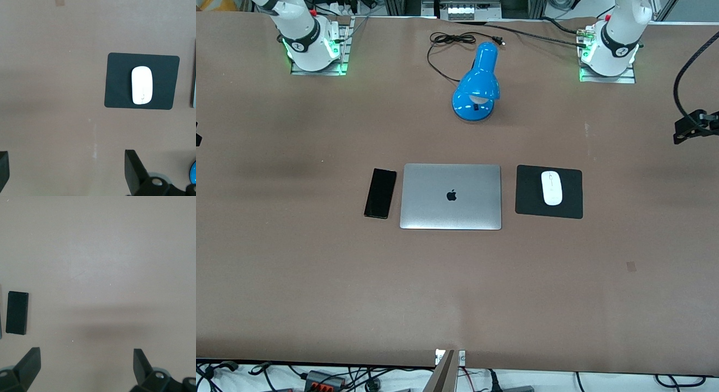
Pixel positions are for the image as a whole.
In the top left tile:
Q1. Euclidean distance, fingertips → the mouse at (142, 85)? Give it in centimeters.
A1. 43.1

